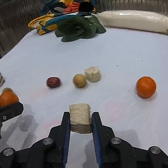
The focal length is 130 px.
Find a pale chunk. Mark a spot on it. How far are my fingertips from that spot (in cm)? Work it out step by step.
Where the fingertips would meet: at (79, 119), depth ~ 12.9 cm
Pale chunk: at (79, 118), depth ~ 11.0 cm
Forward = object depth - fingertip depth = 11.0 - 12.9 = -1.9 cm
Right of the fingertips ~ 0.0 cm
Down from the fingertips ~ -0.7 cm
Distance = sqrt(forward**2 + right**2 + down**2) = sqrt((-1.9)**2 + 0.0**2 + (-0.7)**2) = 2.0 cm
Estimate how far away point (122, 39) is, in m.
0.35
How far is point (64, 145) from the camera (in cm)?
8.1
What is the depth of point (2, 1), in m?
0.71
